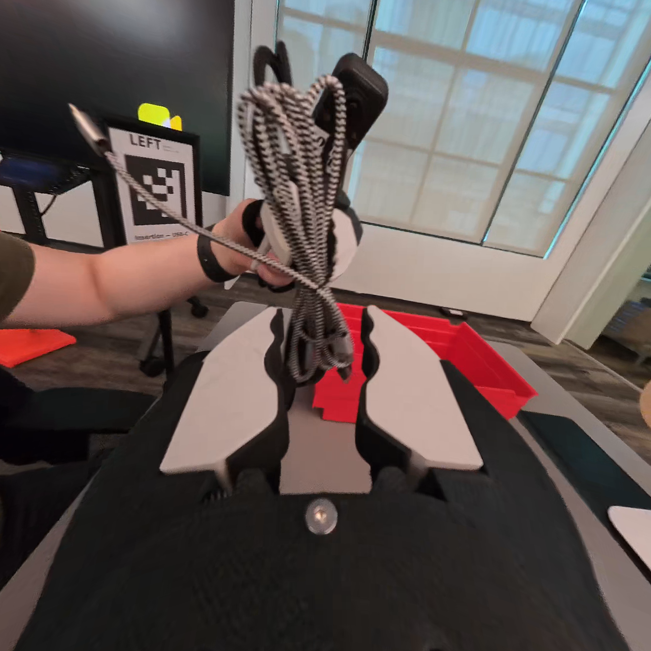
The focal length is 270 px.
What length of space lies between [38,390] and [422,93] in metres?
3.286

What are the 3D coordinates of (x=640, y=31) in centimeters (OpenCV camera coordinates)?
(246.4, -229.9, 213.7)

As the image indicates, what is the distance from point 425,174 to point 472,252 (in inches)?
35.94

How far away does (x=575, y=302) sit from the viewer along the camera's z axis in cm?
271.9

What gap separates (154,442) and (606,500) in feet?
1.782

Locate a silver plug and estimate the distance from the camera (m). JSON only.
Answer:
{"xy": [86, 128], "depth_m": 0.172}

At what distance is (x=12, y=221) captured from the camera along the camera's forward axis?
2367 mm

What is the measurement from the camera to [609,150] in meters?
2.423

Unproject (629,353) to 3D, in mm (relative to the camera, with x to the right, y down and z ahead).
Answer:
(3265, 304, 2934)

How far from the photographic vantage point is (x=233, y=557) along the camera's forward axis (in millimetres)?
45

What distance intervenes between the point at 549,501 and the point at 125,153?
83.1cm

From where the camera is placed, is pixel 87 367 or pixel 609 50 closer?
pixel 87 367

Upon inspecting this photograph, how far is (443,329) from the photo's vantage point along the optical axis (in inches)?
21.59

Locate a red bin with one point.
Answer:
(440, 352)

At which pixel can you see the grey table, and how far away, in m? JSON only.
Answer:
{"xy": [324, 458], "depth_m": 0.342}

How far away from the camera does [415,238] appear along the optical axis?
277.2 centimetres

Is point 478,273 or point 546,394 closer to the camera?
point 546,394

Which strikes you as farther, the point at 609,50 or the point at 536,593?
the point at 609,50

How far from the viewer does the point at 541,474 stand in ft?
0.198

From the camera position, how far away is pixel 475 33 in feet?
7.076
